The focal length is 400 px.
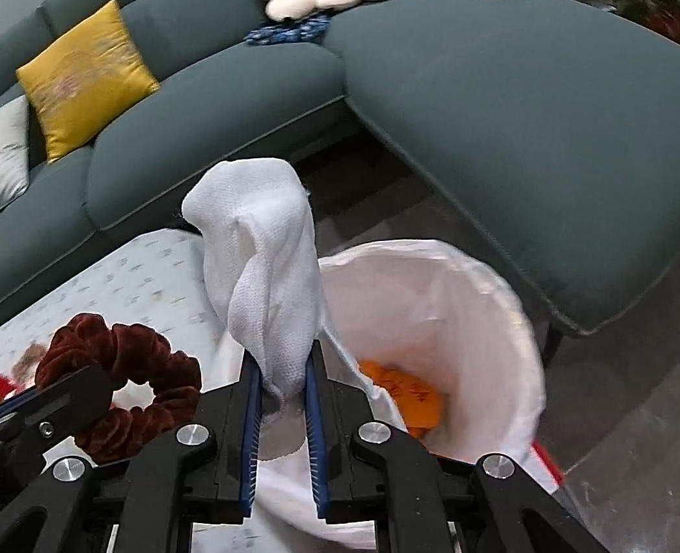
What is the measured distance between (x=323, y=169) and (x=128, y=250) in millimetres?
809

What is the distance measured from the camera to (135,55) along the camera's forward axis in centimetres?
98.1

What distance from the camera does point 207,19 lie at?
1079mm

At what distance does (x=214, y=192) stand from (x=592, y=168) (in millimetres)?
536

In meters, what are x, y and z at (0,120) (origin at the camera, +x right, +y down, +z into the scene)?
(-1.102, -0.515, 0.906)

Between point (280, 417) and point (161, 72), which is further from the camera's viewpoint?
point (161, 72)

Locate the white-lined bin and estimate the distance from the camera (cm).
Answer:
(509,322), 30.2 cm

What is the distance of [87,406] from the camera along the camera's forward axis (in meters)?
0.115

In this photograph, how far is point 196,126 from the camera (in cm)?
83.4

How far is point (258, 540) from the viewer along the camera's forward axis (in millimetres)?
253

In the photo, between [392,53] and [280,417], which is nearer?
[280,417]

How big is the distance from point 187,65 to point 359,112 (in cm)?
68.1

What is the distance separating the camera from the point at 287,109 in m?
0.857

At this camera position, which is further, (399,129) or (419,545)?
(399,129)

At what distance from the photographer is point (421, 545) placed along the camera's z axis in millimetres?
53

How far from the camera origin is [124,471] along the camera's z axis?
0.223 feet

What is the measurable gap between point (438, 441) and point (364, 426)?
429 mm

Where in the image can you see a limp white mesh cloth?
(261, 237)

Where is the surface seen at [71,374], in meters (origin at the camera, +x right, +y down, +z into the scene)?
(-0.094, 0.037, 0.118)
